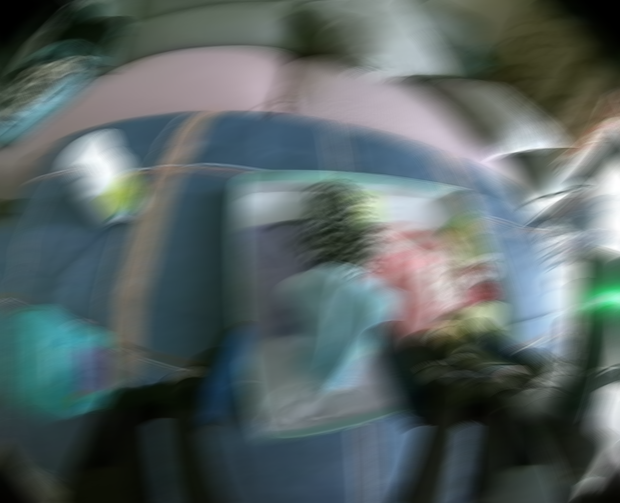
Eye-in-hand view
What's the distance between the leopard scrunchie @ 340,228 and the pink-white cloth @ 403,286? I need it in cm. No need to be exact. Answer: approx. 7 cm
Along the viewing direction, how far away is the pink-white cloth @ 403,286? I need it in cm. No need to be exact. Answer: approx. 19 cm
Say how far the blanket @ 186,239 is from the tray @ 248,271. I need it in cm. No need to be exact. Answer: approx. 7 cm
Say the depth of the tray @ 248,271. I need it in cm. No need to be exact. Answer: approx. 20 cm
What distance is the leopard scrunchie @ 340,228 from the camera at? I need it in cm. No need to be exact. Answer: approx. 19 cm
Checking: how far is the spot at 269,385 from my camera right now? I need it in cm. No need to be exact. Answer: approx. 17 cm
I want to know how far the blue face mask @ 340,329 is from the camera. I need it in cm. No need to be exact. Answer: approx. 14 cm
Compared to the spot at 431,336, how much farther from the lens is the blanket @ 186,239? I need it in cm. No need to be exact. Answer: approx. 6 cm
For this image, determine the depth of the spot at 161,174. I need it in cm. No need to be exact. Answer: approx. 23 cm
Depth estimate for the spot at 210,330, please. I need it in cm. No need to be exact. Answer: approx. 18 cm
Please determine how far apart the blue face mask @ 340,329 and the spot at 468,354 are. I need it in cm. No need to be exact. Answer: approx. 15 cm
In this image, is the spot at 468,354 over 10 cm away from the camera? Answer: yes
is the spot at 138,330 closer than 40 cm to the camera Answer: yes
